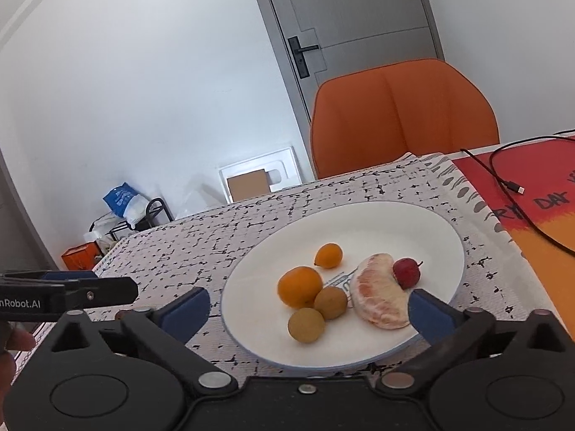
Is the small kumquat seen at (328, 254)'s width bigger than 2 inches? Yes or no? No.
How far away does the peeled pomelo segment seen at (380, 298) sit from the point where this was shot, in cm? 22.3
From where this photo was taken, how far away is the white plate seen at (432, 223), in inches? 10.5
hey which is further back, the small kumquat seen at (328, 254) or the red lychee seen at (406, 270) small kumquat
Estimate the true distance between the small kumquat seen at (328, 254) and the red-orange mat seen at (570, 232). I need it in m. 0.257
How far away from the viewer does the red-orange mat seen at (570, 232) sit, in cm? 23.3
